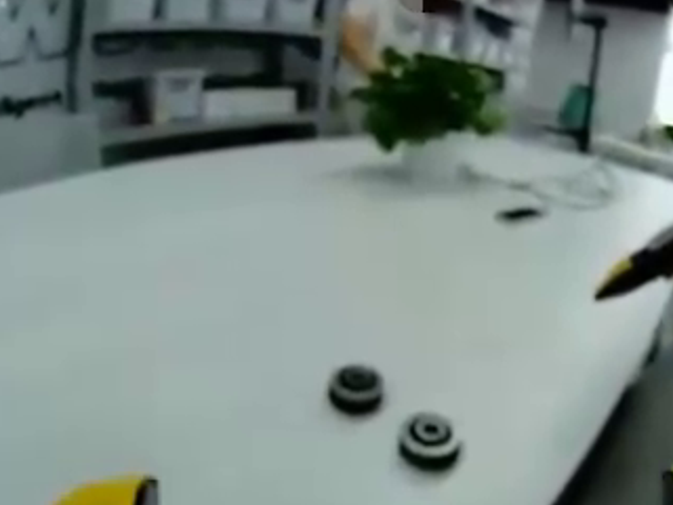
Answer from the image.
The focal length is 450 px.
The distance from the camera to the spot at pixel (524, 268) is 23.2 in.
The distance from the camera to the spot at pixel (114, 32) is 71.8 in.
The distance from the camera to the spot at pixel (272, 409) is 12.9 in.
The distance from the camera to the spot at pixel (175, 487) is 9.8 in.
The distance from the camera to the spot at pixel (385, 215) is 30.2 in.
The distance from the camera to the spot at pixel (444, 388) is 13.9 in.
